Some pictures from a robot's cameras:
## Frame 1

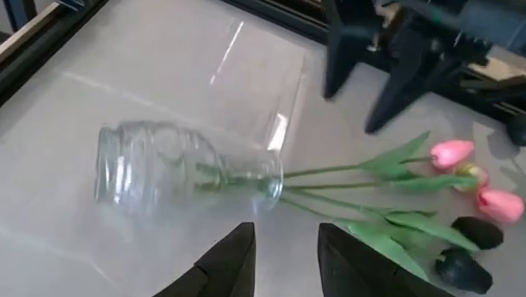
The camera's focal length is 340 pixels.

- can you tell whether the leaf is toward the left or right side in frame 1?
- right
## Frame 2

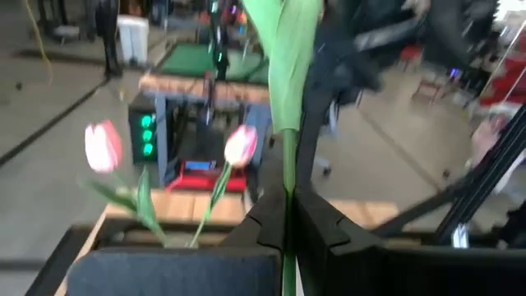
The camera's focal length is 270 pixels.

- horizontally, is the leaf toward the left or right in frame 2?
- left
